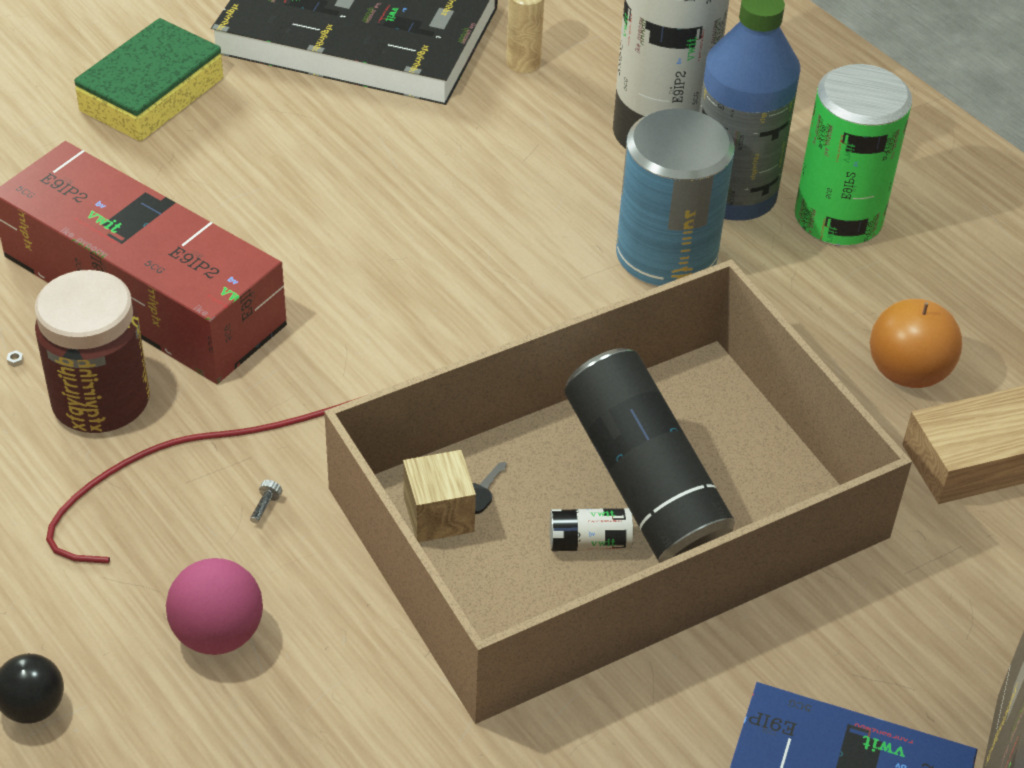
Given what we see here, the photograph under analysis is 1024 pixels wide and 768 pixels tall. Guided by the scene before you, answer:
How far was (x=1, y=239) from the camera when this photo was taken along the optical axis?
1.35 metres

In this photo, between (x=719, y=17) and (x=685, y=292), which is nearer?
(x=685, y=292)

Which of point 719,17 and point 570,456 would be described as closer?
point 570,456

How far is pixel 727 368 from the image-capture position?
1.31 metres

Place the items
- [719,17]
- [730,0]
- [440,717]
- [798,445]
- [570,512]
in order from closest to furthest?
[440,717] < [570,512] < [798,445] < [719,17] < [730,0]

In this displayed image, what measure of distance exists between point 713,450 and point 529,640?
9.46 inches

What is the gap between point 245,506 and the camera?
1.22 metres

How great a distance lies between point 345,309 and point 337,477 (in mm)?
179

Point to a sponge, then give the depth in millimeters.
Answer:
(149, 79), 1456 millimeters

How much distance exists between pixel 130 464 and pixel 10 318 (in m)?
0.16

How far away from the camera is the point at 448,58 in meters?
1.50

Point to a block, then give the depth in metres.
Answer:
(439, 496), 1.172 metres

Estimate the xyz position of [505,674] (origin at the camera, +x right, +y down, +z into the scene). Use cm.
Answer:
(-0.4, 16.6, 109.1)

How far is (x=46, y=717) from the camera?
1092mm

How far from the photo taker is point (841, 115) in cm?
131.7

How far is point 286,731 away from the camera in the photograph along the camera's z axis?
1.10 m

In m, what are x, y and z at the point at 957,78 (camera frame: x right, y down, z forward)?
(0.608, -0.417, 2.607)

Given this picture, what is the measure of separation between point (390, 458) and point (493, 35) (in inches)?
18.59

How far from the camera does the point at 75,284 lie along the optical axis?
3.979ft
